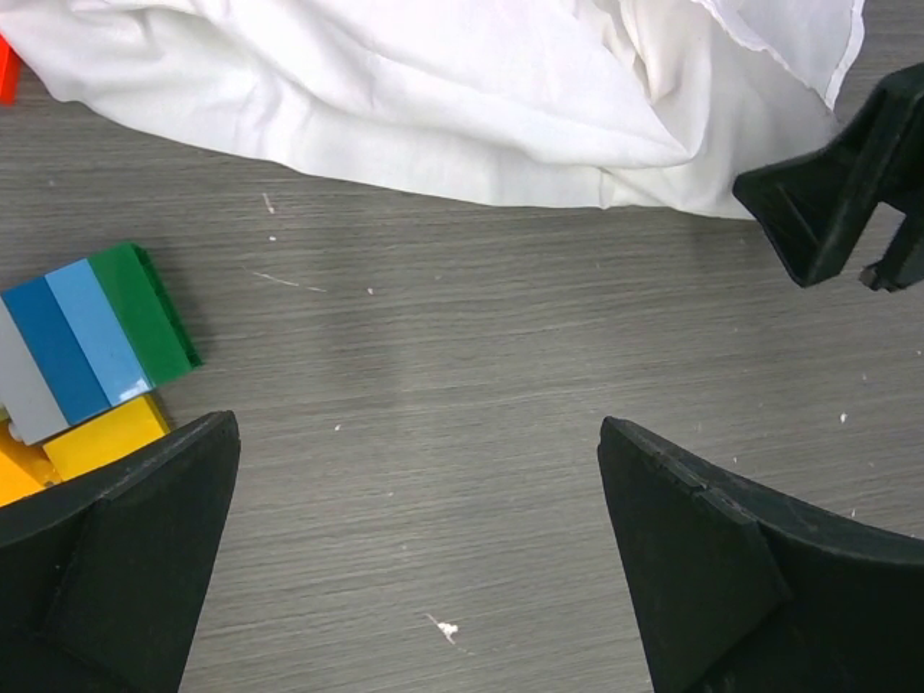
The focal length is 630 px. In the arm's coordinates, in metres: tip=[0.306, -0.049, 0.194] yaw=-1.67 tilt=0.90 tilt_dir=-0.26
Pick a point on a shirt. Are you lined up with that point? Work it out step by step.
Shirt: pixel (394, 87)
Spot straight below the gripper: (350, 386)
Offset right in the image ≈ 0.014 m
Offset up in the image ≈ 0.134 m
Image right, in the arm's axes = (cos(yaw), sin(yaw)) = (cos(-1.67), sin(-1.67)) = (-0.099, -0.995)
Image up, in the arm's axes = (-sin(yaw), cos(yaw)) = (0.995, -0.099)
Move = offset right × image right + offset up × image up = 0.014 × (-0.099, -0.995) + 0.134 × (0.995, -0.099) = (0.132, -0.027) m
New position = tip + move = (0.306, -0.049) + (0.132, -0.027) = (0.438, -0.076) m
Distance to move = √(0.132² + (-0.027)²) = 0.135 m
Lined up (within 0.02 m)? 0.135 ≥ 0.02, so no
